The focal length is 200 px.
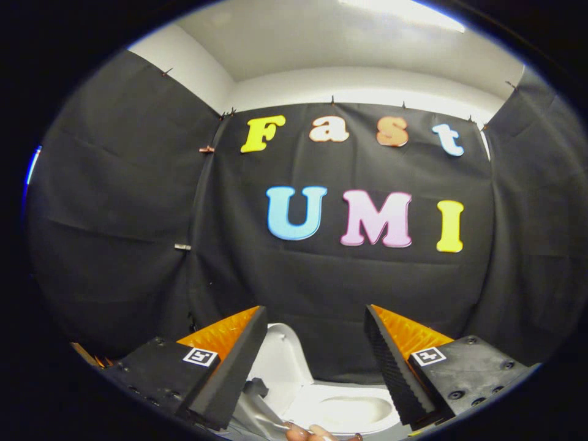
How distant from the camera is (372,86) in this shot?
4.493 ft

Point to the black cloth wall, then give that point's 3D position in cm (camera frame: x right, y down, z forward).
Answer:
(326, 282), at (13.7, 31.1, 83.7)

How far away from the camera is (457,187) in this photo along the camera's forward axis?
82.5 cm

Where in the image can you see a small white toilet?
(344, 411)

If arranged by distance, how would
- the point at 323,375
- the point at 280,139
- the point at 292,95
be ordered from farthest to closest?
the point at 292,95 → the point at 280,139 → the point at 323,375

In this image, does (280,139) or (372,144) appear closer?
(372,144)

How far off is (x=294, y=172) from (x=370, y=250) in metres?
0.61

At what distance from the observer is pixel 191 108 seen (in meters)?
1.08

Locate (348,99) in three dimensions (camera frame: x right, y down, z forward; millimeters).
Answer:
(400, -1132, 1302)

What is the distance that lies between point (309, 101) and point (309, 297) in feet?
5.28

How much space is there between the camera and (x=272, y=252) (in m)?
0.93

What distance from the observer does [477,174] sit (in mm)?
811

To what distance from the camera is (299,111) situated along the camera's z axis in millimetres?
1275

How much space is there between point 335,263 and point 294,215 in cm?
32.4

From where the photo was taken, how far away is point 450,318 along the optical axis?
2.120 feet

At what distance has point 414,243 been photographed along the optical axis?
2.609 ft

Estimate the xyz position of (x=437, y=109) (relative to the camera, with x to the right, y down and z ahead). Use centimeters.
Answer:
(113.0, -108.9, 109.5)

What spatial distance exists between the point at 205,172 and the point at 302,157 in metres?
0.64

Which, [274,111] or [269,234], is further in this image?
[274,111]
